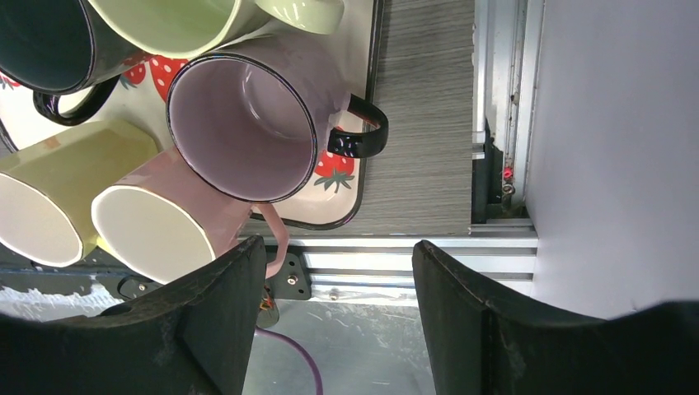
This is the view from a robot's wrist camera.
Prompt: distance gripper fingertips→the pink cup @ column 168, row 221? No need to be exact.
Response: Close to 5 inches.

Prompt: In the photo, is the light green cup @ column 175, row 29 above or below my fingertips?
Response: In the photo, the light green cup @ column 175, row 29 is above the fingertips.

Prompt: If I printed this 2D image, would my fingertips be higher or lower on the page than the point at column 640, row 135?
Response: In the 2D image, the fingertips appear lower than the point at column 640, row 135.

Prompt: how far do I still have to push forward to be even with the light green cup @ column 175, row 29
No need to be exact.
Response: I'd say 4 inches.

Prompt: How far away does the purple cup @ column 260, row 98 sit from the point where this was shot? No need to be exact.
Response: Its depth is about 10 inches.

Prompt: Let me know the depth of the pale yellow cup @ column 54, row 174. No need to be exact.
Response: Around 9 inches.

